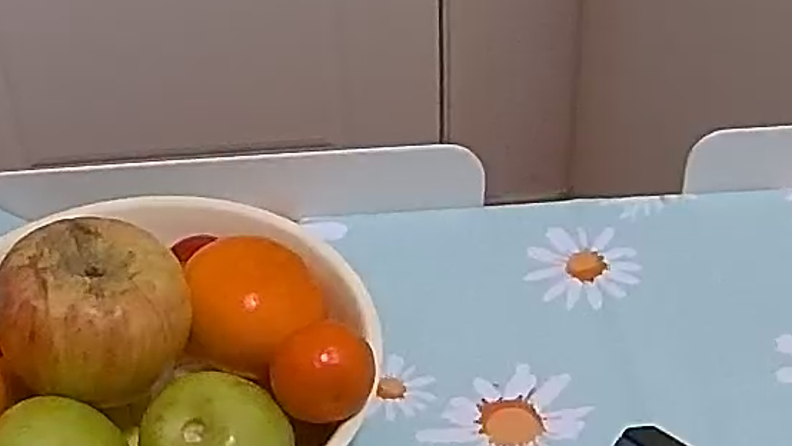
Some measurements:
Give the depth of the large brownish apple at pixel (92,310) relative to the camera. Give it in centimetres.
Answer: 36.1 centimetres
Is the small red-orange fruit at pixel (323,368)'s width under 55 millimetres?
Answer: yes
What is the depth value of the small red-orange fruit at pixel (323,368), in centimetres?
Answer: 36.2 centimetres
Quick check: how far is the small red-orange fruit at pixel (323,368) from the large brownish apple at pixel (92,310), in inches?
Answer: 3.2 inches
